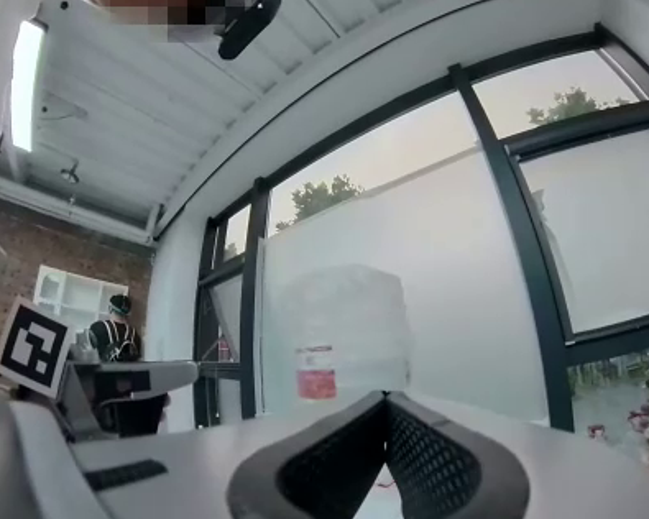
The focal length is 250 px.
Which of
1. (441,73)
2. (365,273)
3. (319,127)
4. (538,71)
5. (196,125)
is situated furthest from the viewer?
(196,125)

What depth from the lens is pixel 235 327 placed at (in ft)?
6.78

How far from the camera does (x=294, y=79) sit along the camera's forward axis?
1.45 metres

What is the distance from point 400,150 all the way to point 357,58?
614 millimetres

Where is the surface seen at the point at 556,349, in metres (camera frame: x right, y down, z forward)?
(0.699, 0.277, 0.523)

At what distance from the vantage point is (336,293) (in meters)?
0.47

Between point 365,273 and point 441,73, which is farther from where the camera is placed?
point 441,73

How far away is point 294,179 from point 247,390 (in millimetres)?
1553

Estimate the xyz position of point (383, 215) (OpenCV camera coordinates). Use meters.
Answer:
(0.296, -0.227, 1.243)

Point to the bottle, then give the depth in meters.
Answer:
(340, 329), 0.442 meters

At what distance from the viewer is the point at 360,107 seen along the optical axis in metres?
1.49

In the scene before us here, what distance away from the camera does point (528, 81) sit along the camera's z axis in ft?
2.85

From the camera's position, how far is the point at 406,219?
114.2 cm

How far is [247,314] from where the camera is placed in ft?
5.79

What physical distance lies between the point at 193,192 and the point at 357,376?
263.4 centimetres

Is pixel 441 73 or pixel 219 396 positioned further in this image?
pixel 219 396

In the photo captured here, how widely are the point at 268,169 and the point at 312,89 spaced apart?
2.595 feet

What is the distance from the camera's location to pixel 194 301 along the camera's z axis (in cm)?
245.3
